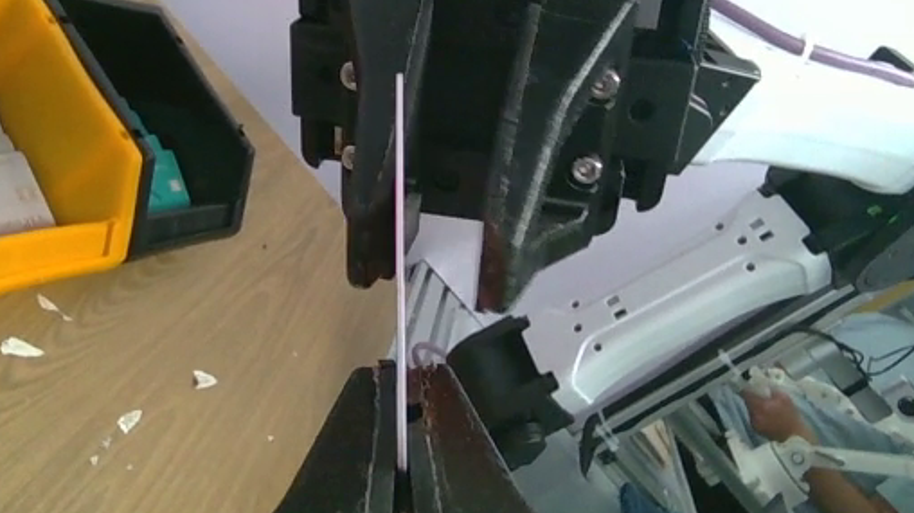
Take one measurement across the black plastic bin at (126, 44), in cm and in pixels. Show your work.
True size ≈ 18.1 cm
Edge pixels: (120, 0), (204, 240)
Size in the image = √((204 - 120)² + (240 - 0)²) = 254 px
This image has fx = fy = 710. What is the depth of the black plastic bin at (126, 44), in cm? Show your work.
Depth = focal length × true size / size in the image = 710 × 18.1 / 254 = 50.6 cm
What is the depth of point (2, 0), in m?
0.416
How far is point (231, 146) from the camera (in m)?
0.521
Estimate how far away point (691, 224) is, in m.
0.754
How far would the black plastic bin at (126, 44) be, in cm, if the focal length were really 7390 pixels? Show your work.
Depth = focal length × true size / size in the image = 7390 × 18.1 / 254 = 526.6 cm
